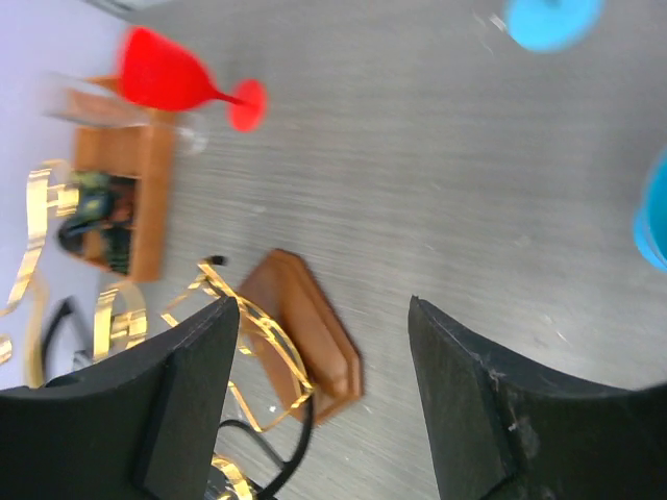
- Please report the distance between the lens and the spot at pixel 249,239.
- It's roughly 57.3 cm from the lens.
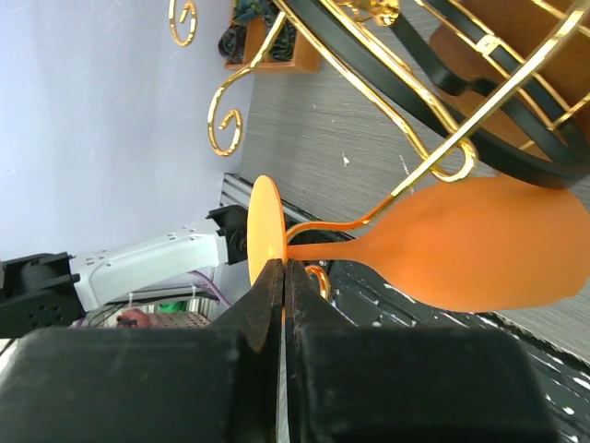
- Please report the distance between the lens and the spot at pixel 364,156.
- It's roughly 50.1 cm from the lens.
